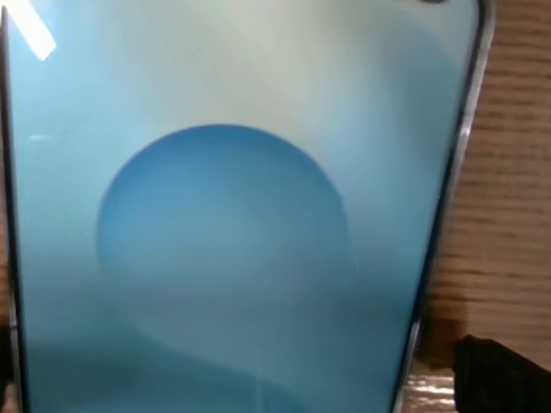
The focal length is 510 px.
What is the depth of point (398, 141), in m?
0.084
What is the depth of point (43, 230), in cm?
8.7
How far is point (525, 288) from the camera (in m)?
0.097
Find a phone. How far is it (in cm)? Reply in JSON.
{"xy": [237, 72], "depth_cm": 7.9}
